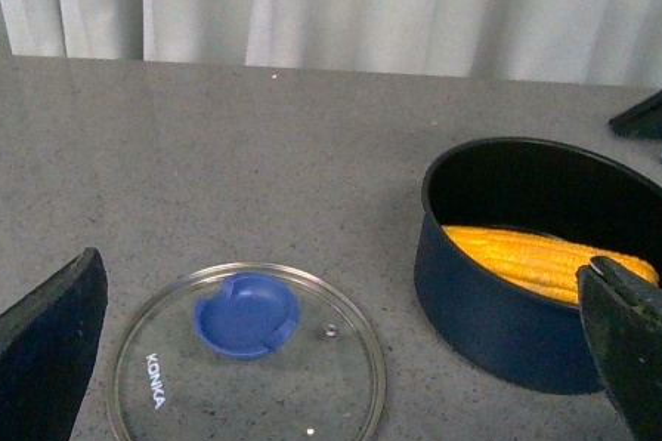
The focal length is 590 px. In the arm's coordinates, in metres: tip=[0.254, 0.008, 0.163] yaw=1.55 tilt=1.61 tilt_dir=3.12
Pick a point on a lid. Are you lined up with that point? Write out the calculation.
Lid: pixel (272, 422)
Spot straight below the gripper: below the image
Offset right in the image ≈ -0.007 m
Offset up in the image ≈ 0.141 m
Image right, in the arm's axes = (cos(yaw), sin(yaw)) = (cos(1.55), sin(1.55)) = (0.021, 1.000)
Image up, in the arm's axes = (-sin(yaw), cos(yaw)) = (-1.000, 0.021)
Move = offset right · image right + offset up · image up = -0.007 · (0.021, 1.000) + 0.141 · (-1.000, 0.021) = (-0.141, -0.004) m
Goal = tip + move = (0.254, 0.008) + (-0.141, -0.004) = (0.113, 0.004) m
Distance to move = √((-0.141)² + (-0.004)²) = 0.141 m
Lined up (within 0.02 m)? 0.141 ≥ 0.02, so no
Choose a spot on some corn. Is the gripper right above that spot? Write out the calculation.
Corn: pixel (535, 262)
Spot straight below the gripper: below the image
Offset right in the image ≈ 0.158 m
Offset up in the image ≈ 0.215 m
Image right, in the arm's axes = (cos(yaw), sin(yaw)) = (cos(1.55), sin(1.55)) = (0.021, 1.000)
Image up, in the arm's axes = (-sin(yaw), cos(yaw)) = (-1.000, 0.021)
Move = offset right · image right + offset up · image up = 0.158 · (0.021, 1.000) + 0.215 · (-1.000, 0.021) = (-0.212, 0.163) m
Goal = tip + move = (0.254, 0.008) + (-0.212, 0.163) = (0.042, 0.171) m
Distance to move = √((-0.212)² + 0.163²) = 0.267 m
Lined up (within 0.02 m)? 0.267 ≥ 0.02, so no
